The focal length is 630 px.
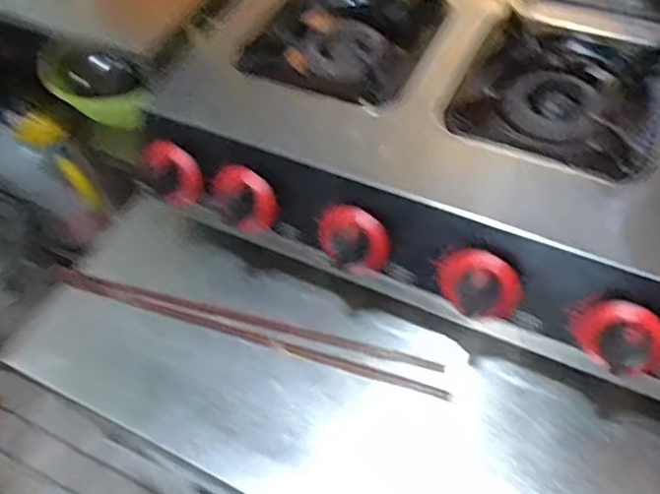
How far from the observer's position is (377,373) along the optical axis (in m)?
0.578

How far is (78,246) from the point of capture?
4.705ft

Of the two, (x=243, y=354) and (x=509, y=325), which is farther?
(x=243, y=354)

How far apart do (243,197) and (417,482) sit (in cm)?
28.6

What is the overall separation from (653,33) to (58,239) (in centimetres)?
123.0

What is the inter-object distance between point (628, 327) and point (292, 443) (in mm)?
291

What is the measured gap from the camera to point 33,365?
1.981 ft

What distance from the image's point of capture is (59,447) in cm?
132.5

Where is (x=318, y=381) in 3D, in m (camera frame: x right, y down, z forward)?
(-0.010, 0.124, 0.579)

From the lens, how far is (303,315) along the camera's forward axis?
1.990 ft

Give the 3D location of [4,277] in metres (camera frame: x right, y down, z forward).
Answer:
(-0.687, 0.063, 1.328)

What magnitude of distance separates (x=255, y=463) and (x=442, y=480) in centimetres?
16.0

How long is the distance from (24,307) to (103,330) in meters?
0.851

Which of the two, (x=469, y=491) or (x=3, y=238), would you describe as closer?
(x=469, y=491)

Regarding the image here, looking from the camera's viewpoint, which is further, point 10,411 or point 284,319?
point 10,411

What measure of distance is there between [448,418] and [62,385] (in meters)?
0.359

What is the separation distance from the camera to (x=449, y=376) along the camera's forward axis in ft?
1.867

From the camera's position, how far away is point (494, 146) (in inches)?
21.18

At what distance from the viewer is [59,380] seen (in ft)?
1.953

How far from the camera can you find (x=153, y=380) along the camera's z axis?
590 mm

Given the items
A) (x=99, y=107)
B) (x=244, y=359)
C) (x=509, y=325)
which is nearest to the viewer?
(x=509, y=325)

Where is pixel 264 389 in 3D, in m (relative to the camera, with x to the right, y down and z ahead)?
(-0.060, 0.131, 0.580)

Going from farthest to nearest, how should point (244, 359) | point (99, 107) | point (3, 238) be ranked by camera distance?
point (3, 238) → point (99, 107) → point (244, 359)
